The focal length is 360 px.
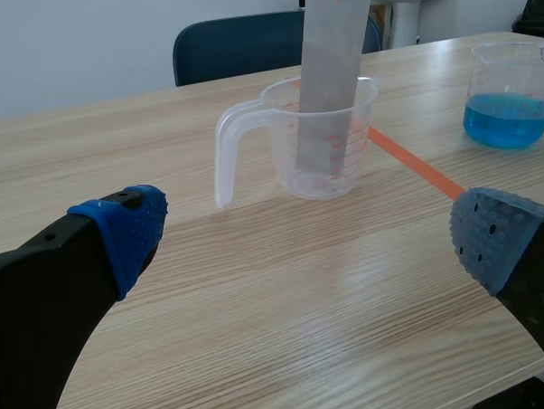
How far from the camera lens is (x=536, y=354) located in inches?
7.38

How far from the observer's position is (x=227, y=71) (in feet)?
2.389

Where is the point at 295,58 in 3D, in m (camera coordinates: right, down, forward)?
(0.049, -0.311, 0.757)

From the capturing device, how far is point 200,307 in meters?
0.232

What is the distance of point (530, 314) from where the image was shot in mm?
82

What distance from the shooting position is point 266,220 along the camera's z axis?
0.301 meters

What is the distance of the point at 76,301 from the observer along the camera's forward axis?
0.250 ft

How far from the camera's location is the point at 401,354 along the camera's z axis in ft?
0.637

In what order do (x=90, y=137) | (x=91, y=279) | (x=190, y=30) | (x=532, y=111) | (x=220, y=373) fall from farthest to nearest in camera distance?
(x=190, y=30) → (x=90, y=137) → (x=532, y=111) → (x=220, y=373) → (x=91, y=279)

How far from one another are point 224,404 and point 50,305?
0.459 ft

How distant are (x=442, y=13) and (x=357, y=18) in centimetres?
193.1

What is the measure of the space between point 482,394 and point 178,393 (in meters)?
0.156

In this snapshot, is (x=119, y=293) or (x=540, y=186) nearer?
(x=119, y=293)

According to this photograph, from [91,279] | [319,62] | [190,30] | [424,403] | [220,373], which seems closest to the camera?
[91,279]

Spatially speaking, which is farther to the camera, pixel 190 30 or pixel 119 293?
pixel 190 30

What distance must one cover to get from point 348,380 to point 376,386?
14 mm

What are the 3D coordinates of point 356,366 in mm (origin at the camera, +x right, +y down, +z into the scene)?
(46, 88, 191)

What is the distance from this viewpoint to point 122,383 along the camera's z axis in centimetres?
19.3

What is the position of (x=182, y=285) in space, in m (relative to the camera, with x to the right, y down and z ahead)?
(-0.062, 0.057, 0.248)

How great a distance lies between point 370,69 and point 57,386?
0.665 meters

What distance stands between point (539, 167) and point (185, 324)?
1.136 ft

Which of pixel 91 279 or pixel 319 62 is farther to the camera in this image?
pixel 319 62

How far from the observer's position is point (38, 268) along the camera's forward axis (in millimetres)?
66
